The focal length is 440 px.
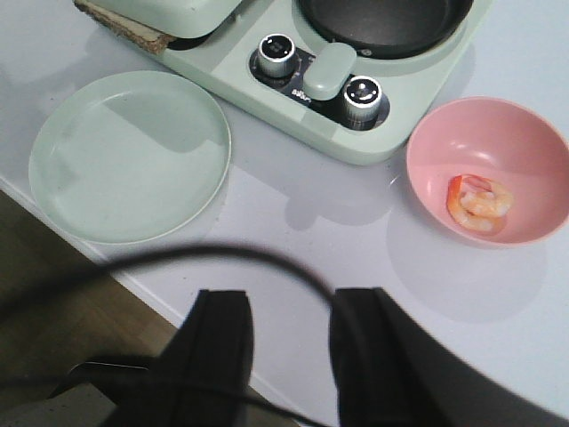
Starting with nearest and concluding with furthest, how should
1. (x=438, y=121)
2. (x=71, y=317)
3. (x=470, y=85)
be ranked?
1. (x=438, y=121)
2. (x=470, y=85)
3. (x=71, y=317)

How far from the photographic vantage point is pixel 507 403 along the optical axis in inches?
2.54

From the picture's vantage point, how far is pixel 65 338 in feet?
3.770

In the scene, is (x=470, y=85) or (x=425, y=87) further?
(x=470, y=85)

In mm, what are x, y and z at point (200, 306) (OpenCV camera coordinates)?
(-19, 24, 100)

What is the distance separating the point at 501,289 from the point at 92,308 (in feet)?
3.547

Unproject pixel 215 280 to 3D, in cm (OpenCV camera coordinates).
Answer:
(-5.7, 6.7, 37.8)

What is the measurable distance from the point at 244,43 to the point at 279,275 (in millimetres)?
215

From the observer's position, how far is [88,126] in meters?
0.438

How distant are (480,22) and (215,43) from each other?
0.816 feet

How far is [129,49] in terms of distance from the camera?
1.600 ft

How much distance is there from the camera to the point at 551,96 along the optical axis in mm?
450

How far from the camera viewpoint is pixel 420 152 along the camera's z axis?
1.257 feet

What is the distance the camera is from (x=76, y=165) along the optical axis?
1.384ft

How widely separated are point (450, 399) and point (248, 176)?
1.188ft

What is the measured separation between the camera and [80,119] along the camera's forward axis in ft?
1.446

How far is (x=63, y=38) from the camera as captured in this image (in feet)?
1.629

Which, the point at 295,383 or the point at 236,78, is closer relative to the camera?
the point at 295,383

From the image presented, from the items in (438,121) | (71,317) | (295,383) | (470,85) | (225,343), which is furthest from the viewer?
(71,317)

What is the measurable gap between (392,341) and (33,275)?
1.341 meters

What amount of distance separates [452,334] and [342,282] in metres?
0.096

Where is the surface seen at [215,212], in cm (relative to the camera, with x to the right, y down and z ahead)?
(-6.1, 0.8, 40.3)

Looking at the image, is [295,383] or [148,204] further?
[148,204]
